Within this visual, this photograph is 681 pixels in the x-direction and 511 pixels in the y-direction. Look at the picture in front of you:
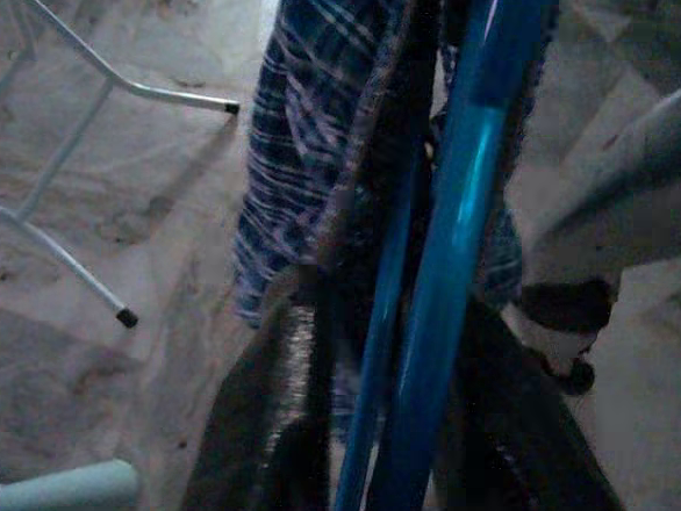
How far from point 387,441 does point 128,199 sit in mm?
990

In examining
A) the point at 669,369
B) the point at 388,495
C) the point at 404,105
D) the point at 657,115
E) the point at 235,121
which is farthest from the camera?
the point at 235,121

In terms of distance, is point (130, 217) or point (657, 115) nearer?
point (657, 115)

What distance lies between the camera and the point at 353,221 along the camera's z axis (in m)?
0.109

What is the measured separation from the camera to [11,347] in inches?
32.80

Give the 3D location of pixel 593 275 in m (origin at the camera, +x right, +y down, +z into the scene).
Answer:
(0.214, 0.017, 0.394)

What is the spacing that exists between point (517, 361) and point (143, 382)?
83.8 cm

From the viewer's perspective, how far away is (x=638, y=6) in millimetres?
1120

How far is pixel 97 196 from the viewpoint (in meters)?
0.947

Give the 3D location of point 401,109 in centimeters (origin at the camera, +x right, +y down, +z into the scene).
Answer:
(1.3, -3.2, 10.4)

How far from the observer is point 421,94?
0.104 meters

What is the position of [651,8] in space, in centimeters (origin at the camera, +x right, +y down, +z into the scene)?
(73.8, -58.7, 111.5)

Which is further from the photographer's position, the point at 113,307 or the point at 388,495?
the point at 113,307

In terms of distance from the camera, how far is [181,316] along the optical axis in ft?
2.739

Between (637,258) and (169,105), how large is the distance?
38.36 inches

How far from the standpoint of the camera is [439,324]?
60 mm

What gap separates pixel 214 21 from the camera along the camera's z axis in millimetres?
1153

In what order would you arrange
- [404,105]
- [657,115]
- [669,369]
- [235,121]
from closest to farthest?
[404,105], [657,115], [669,369], [235,121]

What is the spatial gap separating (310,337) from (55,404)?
904mm

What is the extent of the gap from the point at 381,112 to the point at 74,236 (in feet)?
3.159

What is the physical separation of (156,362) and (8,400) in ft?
0.870

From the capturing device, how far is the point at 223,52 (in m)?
1.104
